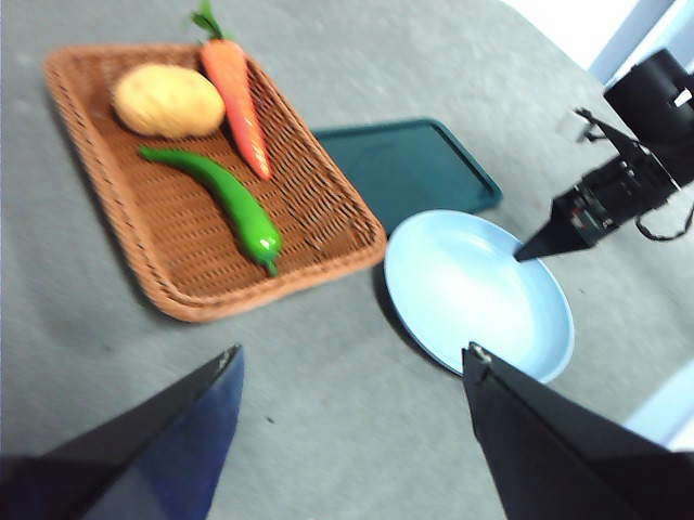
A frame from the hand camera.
If the image is covered over from the top downward, is the pepper near (258, 235) hidden before the carrot near (222, 56)?
Answer: no
A stop to keep the carrot near (222, 56) from being dragged toward the gripper should go on which side of the carrot near (222, 56), left or right, in the camera's view?
Answer: right
